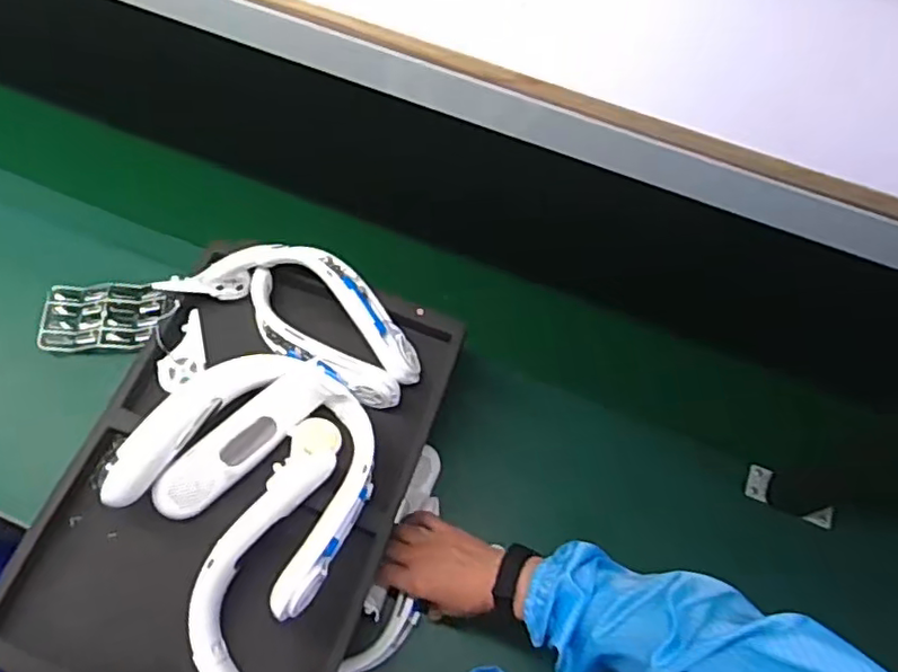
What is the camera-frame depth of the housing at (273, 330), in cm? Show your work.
Edges: (169, 279), (398, 405)
True size across the line of sight ≈ 26.1 cm
Size in the image = √((398 − 169)² + (405 − 279)²) = 261 px
Focal length ≈ 670 px
Distance from the camera = focal length × true size ÷ size in the image = 670 × 26.1 ÷ 261 = 67.0 cm
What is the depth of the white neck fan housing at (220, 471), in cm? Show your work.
Edges: (123, 442), (326, 575)
True size across the line of sight ≈ 22.2 cm
Size in the image = √((326 − 123)² + (575 − 442)²) = 243 px
Distance from the camera = focal length × true size ÷ size in the image = 670 × 22.2 ÷ 243 = 61.2 cm
